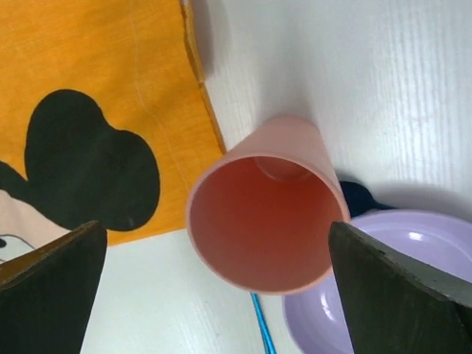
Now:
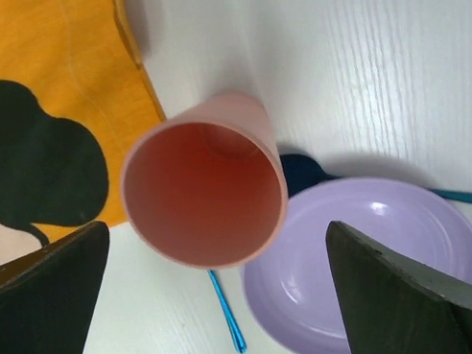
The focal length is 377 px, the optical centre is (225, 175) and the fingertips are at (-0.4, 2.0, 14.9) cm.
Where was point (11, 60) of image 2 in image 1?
[80, 72]
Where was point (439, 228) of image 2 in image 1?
out of view
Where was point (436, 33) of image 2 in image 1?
out of view
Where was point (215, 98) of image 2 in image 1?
[273, 120]
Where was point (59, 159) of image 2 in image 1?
[115, 168]
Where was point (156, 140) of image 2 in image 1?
[222, 165]
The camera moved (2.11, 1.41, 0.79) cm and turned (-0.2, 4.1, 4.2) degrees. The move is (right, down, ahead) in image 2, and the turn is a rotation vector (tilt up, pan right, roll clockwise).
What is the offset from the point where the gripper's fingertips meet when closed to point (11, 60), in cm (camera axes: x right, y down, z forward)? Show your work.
In image 1: (80, 72)
Lens distortion: small, but the parallax is too slight for a reliable depth
Estimated depth ≈ 30.9 cm
Right of the camera ≈ -17.8 cm
Down from the camera ≈ -9.5 cm
Offset = (right, down, depth) - fingertips = (-17.8, -9.5, 30.9) - (-0.4, 2.0, 14.9) = (-17.4, -11.5, 16.0) cm
Between the fingers? no
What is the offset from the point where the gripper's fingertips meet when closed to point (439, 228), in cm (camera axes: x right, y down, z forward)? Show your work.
In image 1: out of view, so can't triangulate
Estimated depth ≈ 31.5 cm
Right of the camera ≈ 18.1 cm
Down from the camera ≈ 4.5 cm
Offset = (right, down, depth) - fingertips = (18.1, 4.5, 31.5) - (-0.4, 2.0, 14.9) = (18.5, 2.5, 16.6) cm
Between the fingers? no
